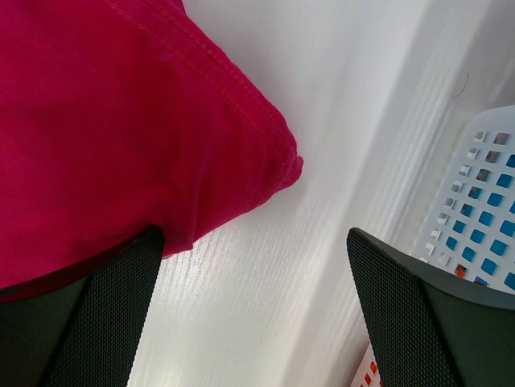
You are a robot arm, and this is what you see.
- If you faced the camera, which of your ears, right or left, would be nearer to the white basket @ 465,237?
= left
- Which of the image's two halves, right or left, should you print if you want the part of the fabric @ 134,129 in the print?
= left
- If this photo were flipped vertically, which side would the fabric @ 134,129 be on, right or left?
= left
